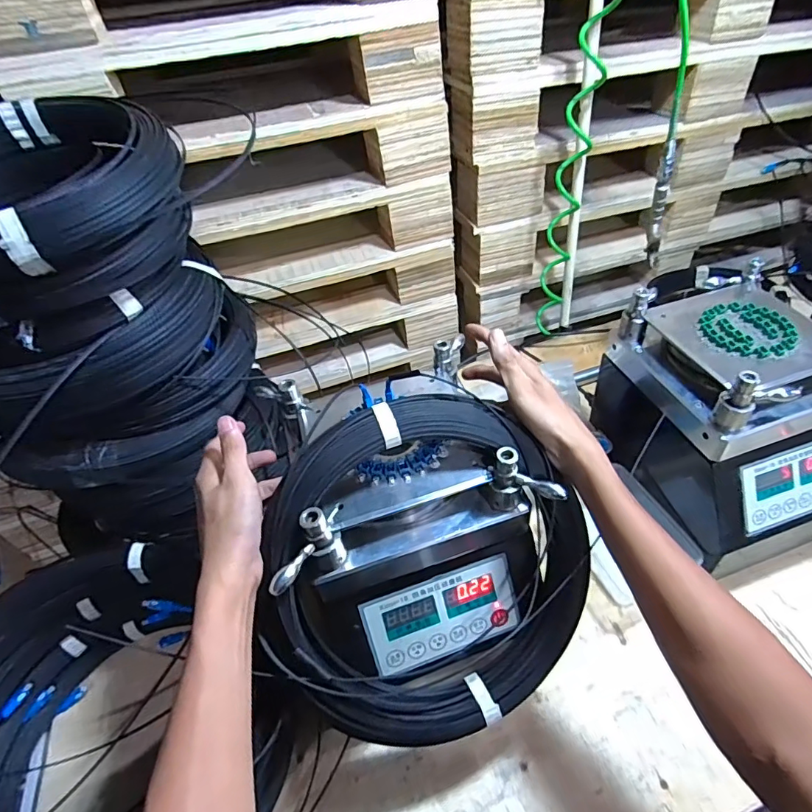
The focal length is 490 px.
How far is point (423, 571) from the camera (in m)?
0.417
